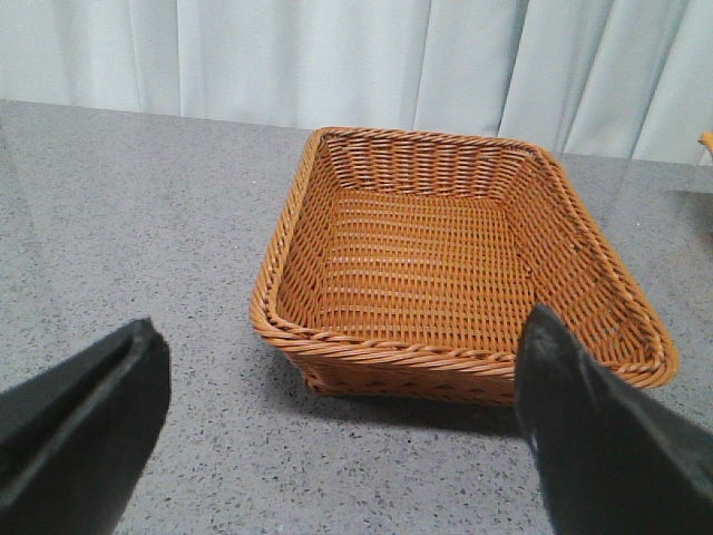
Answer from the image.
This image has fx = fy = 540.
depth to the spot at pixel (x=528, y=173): 54 centimeters
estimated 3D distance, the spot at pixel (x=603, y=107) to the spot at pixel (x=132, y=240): 60 centimeters
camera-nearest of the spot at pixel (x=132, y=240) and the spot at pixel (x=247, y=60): the spot at pixel (x=132, y=240)
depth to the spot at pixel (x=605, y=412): 8 centimeters
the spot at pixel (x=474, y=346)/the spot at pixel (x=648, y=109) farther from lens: the spot at pixel (x=648, y=109)
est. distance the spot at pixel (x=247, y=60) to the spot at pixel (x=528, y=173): 39 centimeters
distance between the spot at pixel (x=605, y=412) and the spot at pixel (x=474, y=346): 31 centimeters
